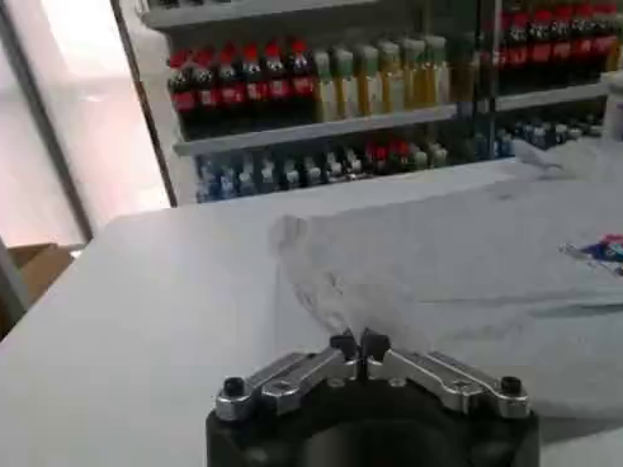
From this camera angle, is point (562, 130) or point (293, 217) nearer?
point (293, 217)

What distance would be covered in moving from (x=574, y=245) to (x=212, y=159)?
1.355m

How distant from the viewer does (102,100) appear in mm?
1789

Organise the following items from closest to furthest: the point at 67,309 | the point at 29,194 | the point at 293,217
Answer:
1. the point at 67,309
2. the point at 293,217
3. the point at 29,194

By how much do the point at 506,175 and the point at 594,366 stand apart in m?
0.357

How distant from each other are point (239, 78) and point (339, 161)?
1.386 feet

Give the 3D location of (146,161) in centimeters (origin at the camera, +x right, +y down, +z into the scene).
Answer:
(-73.4, -31.9, 191.1)

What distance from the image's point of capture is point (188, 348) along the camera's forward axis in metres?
0.331

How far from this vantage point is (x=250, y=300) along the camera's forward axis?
37.8cm

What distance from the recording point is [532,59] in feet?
4.237

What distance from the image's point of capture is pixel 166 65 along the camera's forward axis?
126.9cm

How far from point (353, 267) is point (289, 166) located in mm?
1099

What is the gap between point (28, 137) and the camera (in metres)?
1.841

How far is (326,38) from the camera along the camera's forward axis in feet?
4.968

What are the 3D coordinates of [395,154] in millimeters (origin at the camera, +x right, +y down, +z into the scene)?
(280, -263, 1384)

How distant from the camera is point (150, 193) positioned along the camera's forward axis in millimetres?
1973

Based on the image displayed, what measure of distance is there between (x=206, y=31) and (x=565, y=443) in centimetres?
157.1

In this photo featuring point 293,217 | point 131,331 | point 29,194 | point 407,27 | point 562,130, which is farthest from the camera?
point 29,194

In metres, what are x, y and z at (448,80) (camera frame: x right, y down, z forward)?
(0.429, -0.478, 1.290)

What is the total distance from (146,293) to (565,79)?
146.3cm

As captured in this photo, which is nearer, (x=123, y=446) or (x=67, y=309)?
(x=123, y=446)

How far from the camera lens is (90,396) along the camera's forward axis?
0.299 metres

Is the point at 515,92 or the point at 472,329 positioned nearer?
the point at 472,329
